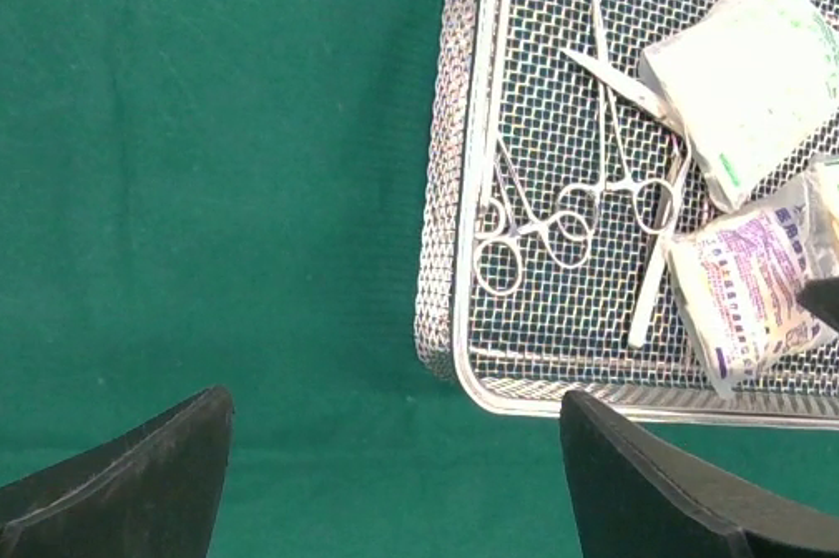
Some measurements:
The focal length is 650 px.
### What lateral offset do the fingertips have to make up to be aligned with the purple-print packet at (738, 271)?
Roughly 0.170 meters right.

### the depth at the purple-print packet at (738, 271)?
0.336 meters.

